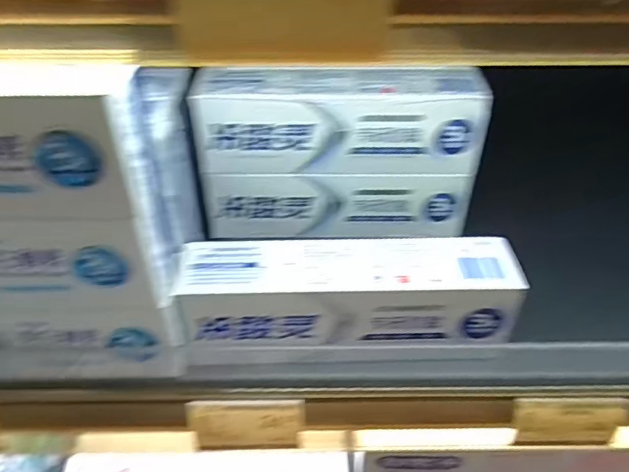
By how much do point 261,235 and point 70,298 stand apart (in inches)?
6.39

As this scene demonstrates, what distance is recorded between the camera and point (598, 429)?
1.024 feet

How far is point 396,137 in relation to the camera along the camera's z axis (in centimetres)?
34.8

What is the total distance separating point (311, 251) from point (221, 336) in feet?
0.235

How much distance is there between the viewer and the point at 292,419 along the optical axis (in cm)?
31.1

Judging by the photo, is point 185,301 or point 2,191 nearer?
point 2,191

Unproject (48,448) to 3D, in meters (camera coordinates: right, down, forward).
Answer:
(-0.262, 0.210, 0.513)

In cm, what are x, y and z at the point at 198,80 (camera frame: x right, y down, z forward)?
(-7.8, -10.5, 35.0)

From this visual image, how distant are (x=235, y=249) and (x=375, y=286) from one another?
0.085 metres

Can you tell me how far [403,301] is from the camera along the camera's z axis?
28.6 centimetres

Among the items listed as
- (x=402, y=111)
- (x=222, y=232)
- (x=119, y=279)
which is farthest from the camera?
(x=222, y=232)

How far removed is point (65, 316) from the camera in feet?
0.909

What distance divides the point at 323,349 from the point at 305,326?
1.06 inches

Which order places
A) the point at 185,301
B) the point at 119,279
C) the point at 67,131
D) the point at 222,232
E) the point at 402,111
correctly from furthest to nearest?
1. the point at 222,232
2. the point at 402,111
3. the point at 185,301
4. the point at 119,279
5. the point at 67,131

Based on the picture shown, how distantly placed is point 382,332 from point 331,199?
0.118m

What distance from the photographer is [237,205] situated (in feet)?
1.265

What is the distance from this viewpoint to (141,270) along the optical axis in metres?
0.255

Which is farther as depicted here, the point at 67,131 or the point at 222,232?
the point at 222,232

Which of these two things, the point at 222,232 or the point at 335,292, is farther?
the point at 222,232

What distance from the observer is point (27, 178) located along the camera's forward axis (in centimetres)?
21.8

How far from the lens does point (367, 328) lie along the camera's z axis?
0.987 feet

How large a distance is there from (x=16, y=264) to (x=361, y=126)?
216 mm

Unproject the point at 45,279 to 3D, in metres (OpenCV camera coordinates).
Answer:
(-0.132, 0.022, 0.256)
